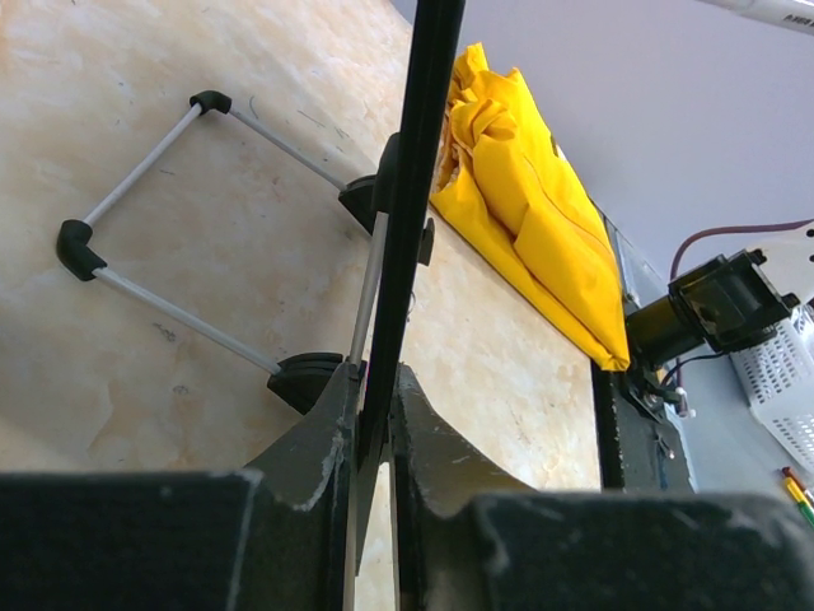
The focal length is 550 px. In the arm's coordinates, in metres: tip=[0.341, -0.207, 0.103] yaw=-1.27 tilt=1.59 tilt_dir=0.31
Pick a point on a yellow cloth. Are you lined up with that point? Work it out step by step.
Yellow cloth: at (513, 203)
Spot straight below the gripper: (226, 489)
Error right in the image ≈ 0.178 m
Error up in the image ≈ 0.268 m
Image right, in the arm's axes = (cos(yaw), sin(yaw)) = (cos(-1.27), sin(-1.27)) = (0.296, -0.955)
Image up, in the arm's axes = (-sin(yaw), cos(yaw)) = (0.955, 0.296)
Move = error right * image right + error up * image up = 0.178 * (0.296, -0.955) + 0.268 * (0.955, 0.296) = (0.309, -0.091) m
Goal = tip + move = (0.341, -0.207) + (0.309, -0.091) = (0.650, -0.298) m
Distance to move = sqrt(0.309^2 + (-0.091)^2) = 0.322 m
Lined up (within 0.02 m)? 0.322 >= 0.02, so no
